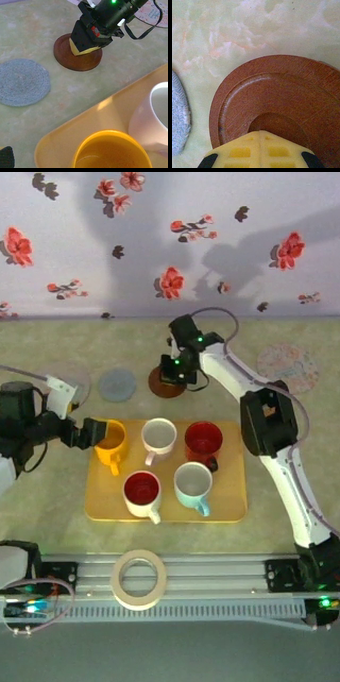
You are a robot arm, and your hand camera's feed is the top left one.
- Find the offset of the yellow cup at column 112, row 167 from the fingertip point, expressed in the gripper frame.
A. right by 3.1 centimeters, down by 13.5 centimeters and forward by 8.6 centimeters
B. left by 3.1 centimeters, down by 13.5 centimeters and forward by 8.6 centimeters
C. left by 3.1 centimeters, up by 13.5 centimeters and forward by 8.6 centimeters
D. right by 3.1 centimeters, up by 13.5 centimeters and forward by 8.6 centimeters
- A
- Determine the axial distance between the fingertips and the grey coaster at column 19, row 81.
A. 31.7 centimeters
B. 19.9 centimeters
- B
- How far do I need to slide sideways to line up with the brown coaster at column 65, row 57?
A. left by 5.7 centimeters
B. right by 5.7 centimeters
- A
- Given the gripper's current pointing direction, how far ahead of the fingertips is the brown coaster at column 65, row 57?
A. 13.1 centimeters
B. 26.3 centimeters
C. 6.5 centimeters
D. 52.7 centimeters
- B
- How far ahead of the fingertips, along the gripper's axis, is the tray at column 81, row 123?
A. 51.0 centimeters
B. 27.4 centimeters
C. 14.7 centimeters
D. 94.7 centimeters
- C
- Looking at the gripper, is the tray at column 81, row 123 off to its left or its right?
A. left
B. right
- A
